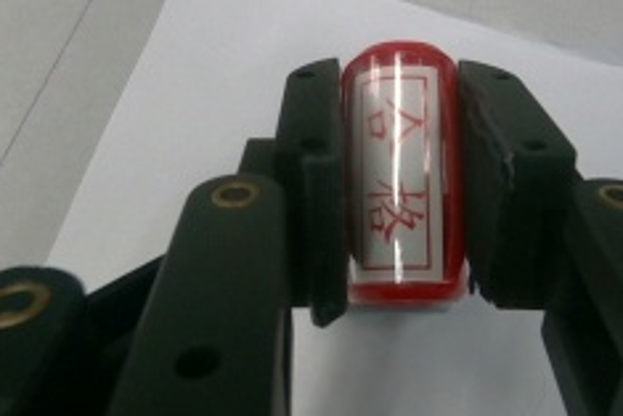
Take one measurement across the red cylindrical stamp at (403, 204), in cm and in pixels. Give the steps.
Physical span ≈ 4.8 cm
Opposite edges: (397, 43), (408, 302)
Span in pixels = sqrt((408 - 397)^2 + (302 - 43)^2) = 259 px
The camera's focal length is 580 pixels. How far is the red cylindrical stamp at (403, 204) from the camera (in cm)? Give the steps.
Depth = focal length * physical span / span in pixels = 580 * 4.8 / 259 = 10.7 cm
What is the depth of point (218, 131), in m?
0.137
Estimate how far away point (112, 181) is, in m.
0.135
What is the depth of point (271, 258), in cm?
6.8
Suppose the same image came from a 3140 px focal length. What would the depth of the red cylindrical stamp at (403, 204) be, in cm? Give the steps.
Depth = focal length * physical span / span in pixels = 3140 * 4.8 / 259 = 58.2 cm
